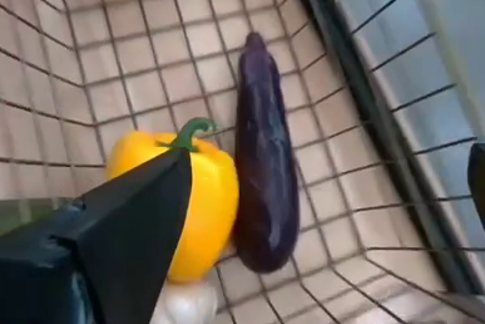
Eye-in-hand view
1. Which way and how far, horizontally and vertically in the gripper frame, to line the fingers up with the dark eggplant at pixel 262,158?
Shift 2.5 cm to the left and 6.7 cm down.
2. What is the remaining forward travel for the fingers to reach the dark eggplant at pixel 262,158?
About 13.2 cm along the axis.
